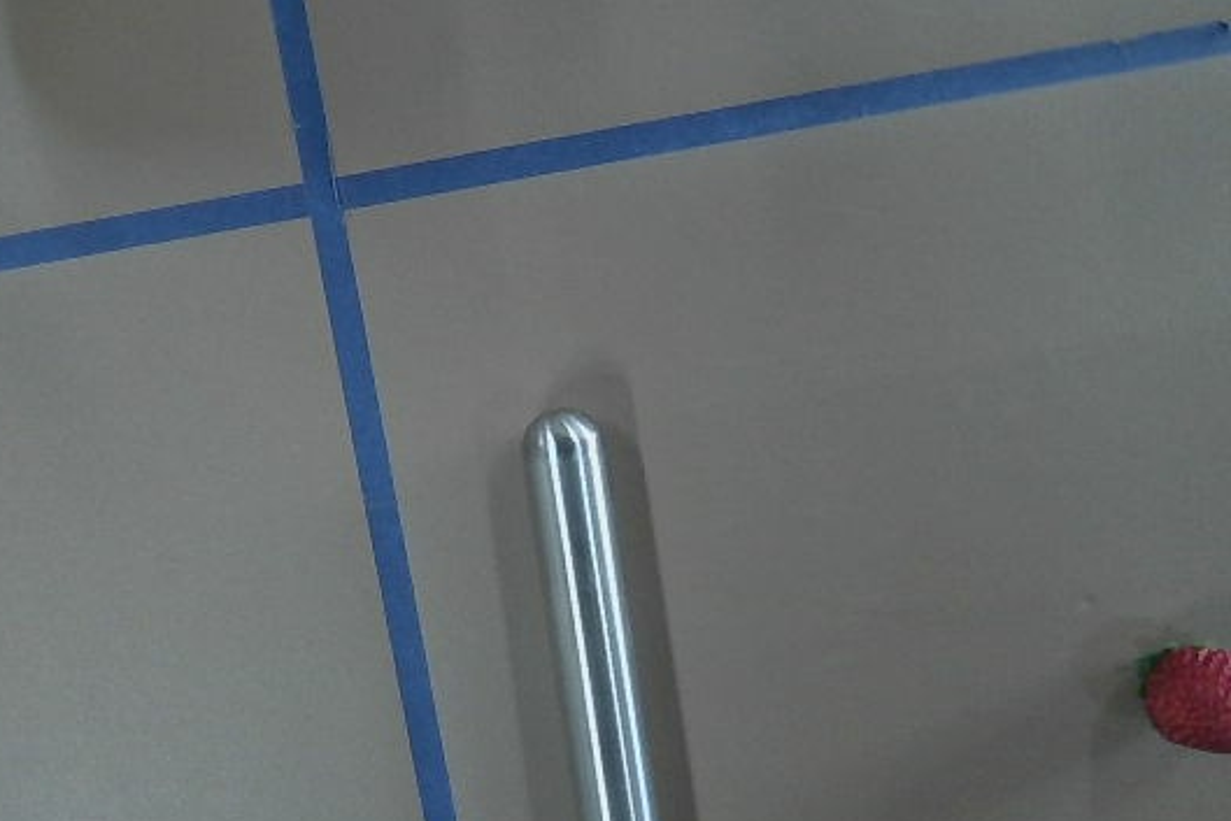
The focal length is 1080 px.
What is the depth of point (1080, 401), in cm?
31.8
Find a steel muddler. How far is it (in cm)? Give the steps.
Position in the image: (608, 687)
Opposite edges: (565, 696), (636, 685)
Size in the image = sqrt((636 - 565)^2 + (696 - 685)^2) = 72 px
Real size ≈ 2.1 cm
Distance from the camera = focal length * real size / size in the image = 1080 * 2.1 / 72 = 31.5 cm
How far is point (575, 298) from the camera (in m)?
0.32
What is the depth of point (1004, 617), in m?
0.33
